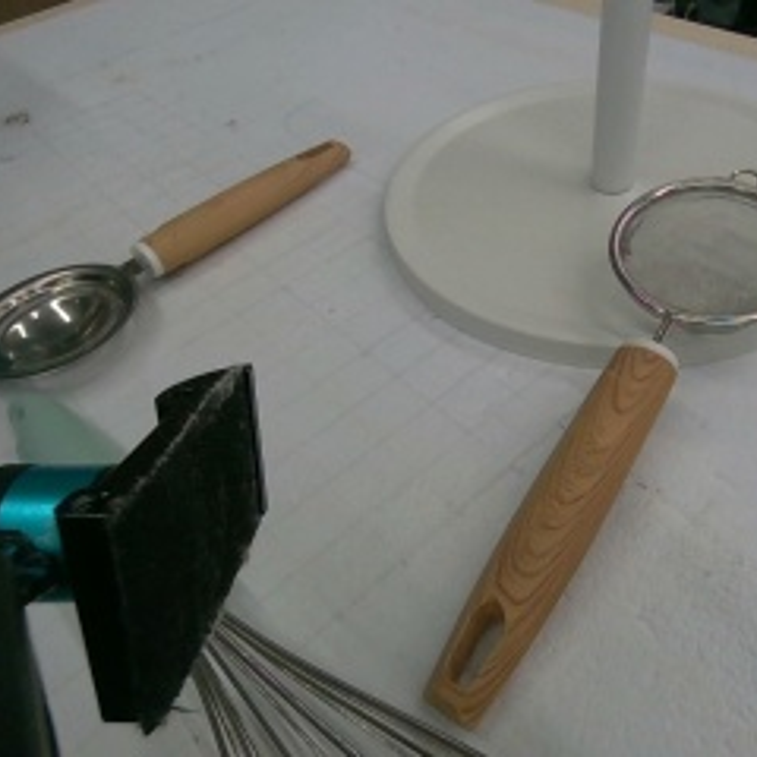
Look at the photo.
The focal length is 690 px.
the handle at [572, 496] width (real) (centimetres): 2
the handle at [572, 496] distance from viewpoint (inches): 7
